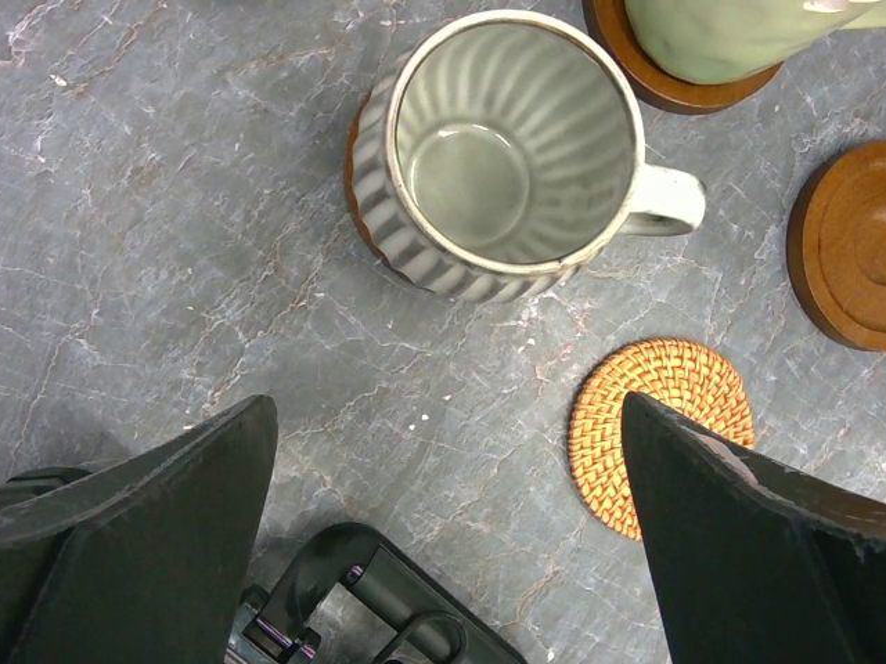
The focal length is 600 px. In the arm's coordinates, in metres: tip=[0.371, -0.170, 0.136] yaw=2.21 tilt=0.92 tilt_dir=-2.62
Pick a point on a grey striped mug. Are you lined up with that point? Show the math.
Grey striped mug: at (503, 179)
Going straight down, the gripper lands at: (408, 381)
Offset right in the picture: about 0.041 m
Offset up in the picture: about 0.089 m
Picture right, in the arm's axes = (cos(yaw), sin(yaw)) = (cos(2.21), sin(2.21)) = (-0.597, 0.803)
Picture up, in the arm's axes = (-sin(yaw), cos(yaw)) = (-0.803, -0.597)
Move = offset right * picture right + offset up * picture up = 0.041 * (-0.597, 0.803) + 0.089 * (-0.803, -0.597) = (-0.096, -0.020) m
New position = tip + move = (0.371, -0.170) + (-0.096, -0.020) = (0.275, -0.190) m
Length of the move = sqrt((-0.096)^2 + (-0.020)^2) = 0.098 m
Lined up (within 0.02 m)? 0.098 >= 0.02, so no
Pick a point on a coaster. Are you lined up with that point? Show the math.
Coaster: at (882, 228)
Going straight down, the gripper lands at: (408, 381)
Offset right in the picture: about 0.248 m
Offset up in the picture: about 0.075 m
Picture right, in the arm's axes = (cos(yaw), sin(yaw)) = (cos(2.21), sin(2.21)) = (-0.597, 0.803)
Picture up, in the arm's axes = (-sin(yaw), cos(yaw)) = (-0.803, -0.597)
Move = offset right * picture right + offset up * picture up = 0.248 * (-0.597, 0.803) + 0.075 * (-0.803, -0.597) = (-0.208, 0.154) m
New position = tip + move = (0.371, -0.170) + (-0.208, 0.154) = (0.163, -0.016) m
Length of the move = sqrt((-0.208)^2 + 0.154^2) = 0.259 m
Lined up (within 0.02 m)? 0.259 >= 0.02, so no
